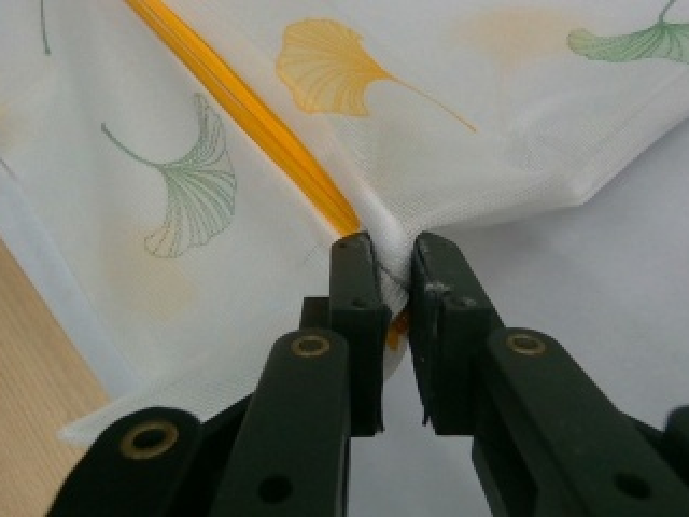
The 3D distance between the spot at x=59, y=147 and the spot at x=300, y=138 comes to 5 in.
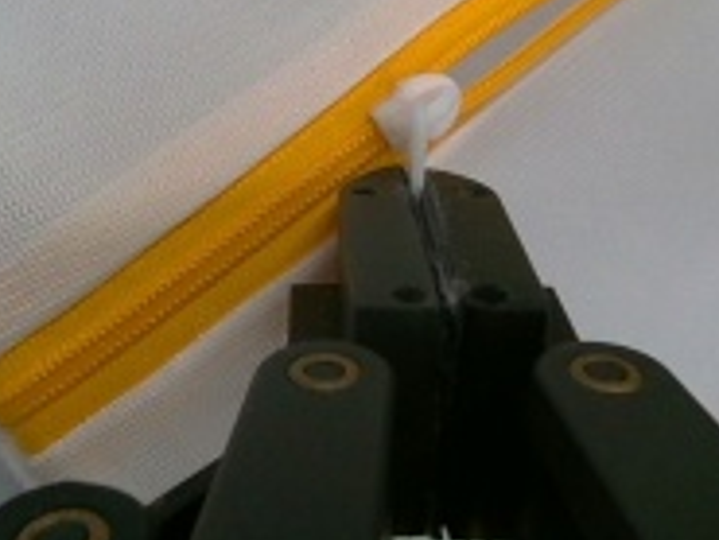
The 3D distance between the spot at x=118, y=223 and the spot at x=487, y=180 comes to 3 in.
